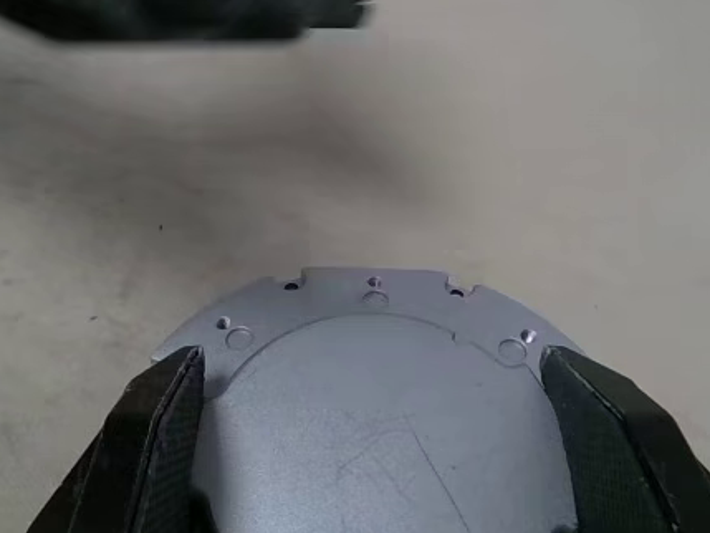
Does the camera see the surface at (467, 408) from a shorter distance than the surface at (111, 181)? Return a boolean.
true
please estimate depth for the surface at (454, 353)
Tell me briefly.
Approximately 10.9 cm.
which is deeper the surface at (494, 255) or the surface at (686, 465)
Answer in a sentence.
The surface at (494, 255) is deeper.
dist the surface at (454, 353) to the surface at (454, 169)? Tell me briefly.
~6.1 cm
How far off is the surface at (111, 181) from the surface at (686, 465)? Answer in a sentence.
It comes to 12.3 cm.
